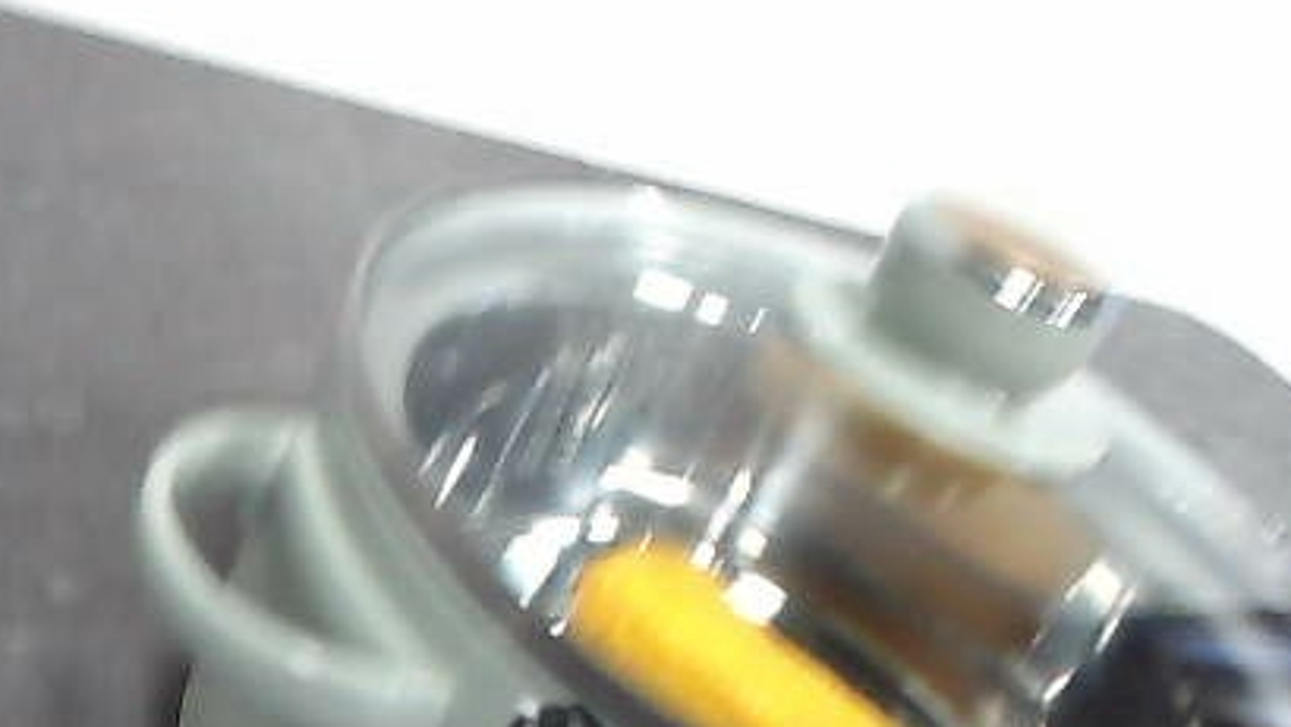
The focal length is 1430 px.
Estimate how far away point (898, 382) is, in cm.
26.9
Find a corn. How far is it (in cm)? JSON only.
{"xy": [785, 700], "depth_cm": 32.9}
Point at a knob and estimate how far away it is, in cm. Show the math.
Position in the image: (980, 303)
Edge pixels: (883, 251), (1091, 348)
Size in the image = √((1091 − 883)² + (348 − 251)²) = 230 px
Actual size ≈ 4.3 cm
Depth = focal length × actual size ÷ size in the image = 1430 × 4.3 ÷ 230 = 26.7 cm
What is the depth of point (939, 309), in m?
0.270
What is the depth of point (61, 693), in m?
0.365
